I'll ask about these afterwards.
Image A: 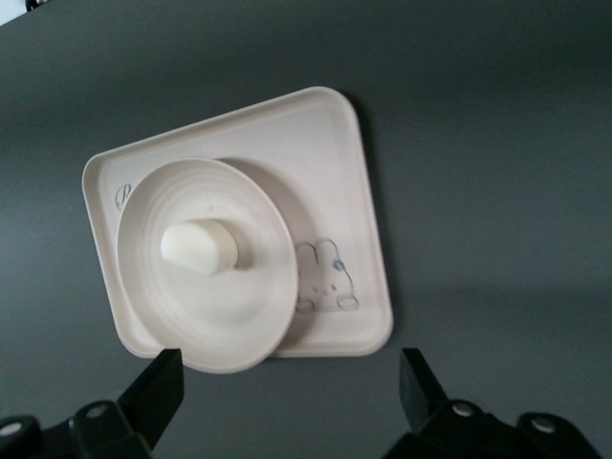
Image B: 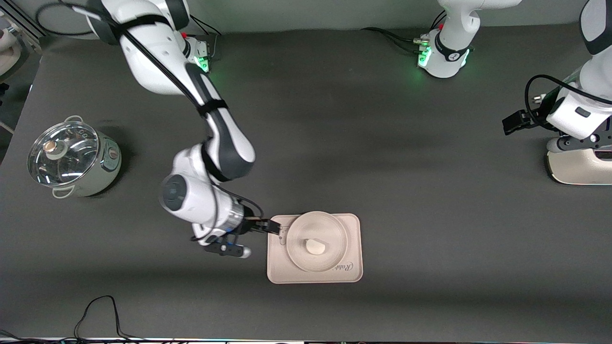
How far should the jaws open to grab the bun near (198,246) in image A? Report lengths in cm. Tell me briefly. 6.5 centimeters or so.
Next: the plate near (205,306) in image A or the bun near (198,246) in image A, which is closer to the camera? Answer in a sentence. The bun is closer.
